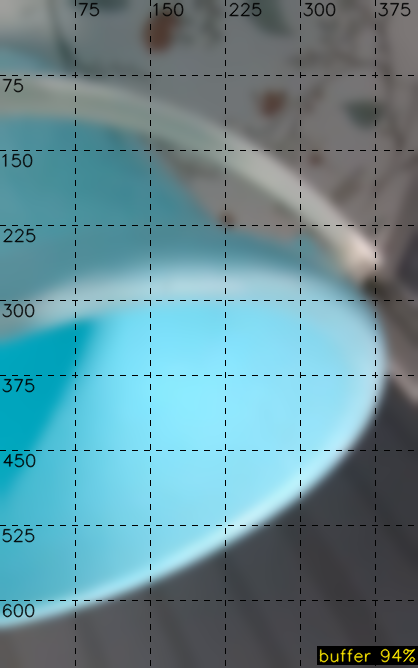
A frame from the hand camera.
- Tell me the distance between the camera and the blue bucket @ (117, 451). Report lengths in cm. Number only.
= 21.9
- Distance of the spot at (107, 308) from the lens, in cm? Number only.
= 9.9
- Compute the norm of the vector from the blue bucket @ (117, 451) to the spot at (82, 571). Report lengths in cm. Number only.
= 5.5
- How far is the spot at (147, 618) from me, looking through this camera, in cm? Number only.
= 34.1
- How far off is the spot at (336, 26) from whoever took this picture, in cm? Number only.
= 30.9
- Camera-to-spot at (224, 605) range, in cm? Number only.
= 35.1
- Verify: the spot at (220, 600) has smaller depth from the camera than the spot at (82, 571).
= No
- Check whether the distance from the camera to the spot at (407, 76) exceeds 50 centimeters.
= No
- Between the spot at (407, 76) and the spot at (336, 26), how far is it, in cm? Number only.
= 6.1
